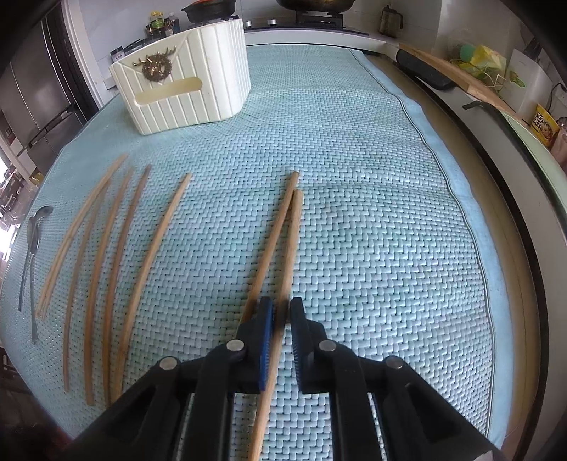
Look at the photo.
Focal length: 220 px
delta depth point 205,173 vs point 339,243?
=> 4.0 cm
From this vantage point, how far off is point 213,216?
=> 16.2 cm
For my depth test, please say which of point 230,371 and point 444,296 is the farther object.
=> point 444,296
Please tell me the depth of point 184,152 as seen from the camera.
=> 20.2 cm
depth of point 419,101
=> 26.6 cm
